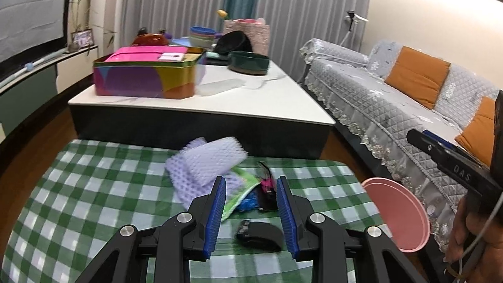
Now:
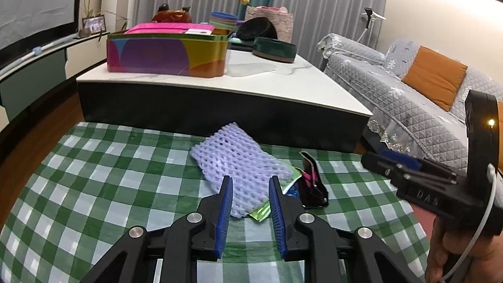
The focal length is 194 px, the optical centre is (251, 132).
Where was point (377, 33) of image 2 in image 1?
[361, 35]
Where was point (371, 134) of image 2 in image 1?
[352, 136]
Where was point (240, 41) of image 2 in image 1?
[216, 55]
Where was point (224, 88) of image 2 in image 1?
[193, 109]
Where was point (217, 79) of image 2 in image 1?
[188, 99]
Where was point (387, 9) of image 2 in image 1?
[370, 11]
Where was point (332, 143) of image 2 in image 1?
[299, 151]
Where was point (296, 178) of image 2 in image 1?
[252, 185]
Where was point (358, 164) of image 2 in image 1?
[324, 170]
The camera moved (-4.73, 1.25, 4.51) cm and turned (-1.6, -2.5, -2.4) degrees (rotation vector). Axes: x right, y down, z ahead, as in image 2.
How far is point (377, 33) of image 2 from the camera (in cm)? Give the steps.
Same point in image 1: (361, 35)
Lens distortion: too large to triangulate
Depth by eye ≈ 182.4 cm
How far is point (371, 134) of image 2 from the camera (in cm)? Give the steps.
Same point in image 1: (352, 136)
Lens distortion: too large to triangulate
Depth by eye ≈ 96.1 cm
